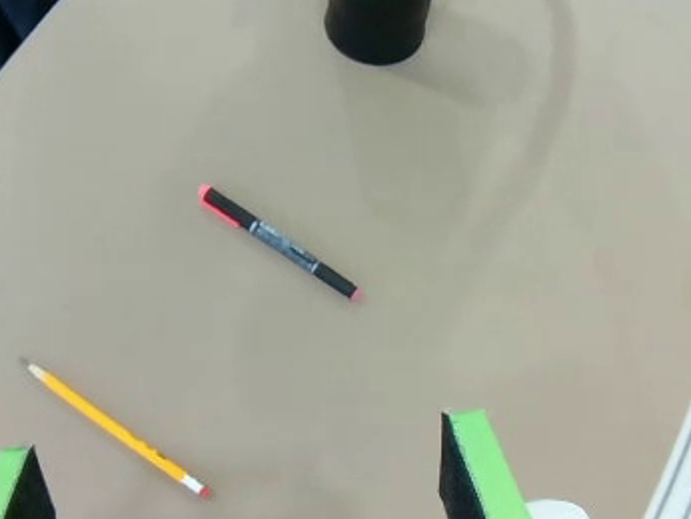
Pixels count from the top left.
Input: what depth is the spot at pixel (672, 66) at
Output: about 59.2 cm
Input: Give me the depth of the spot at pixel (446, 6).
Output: about 58.8 cm
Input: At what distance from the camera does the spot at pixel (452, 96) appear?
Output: about 56.0 cm
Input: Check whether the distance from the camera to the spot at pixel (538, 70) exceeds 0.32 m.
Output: yes
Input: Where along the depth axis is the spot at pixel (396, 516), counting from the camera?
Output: about 46.0 cm
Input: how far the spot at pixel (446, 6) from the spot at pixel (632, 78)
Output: about 17.2 cm
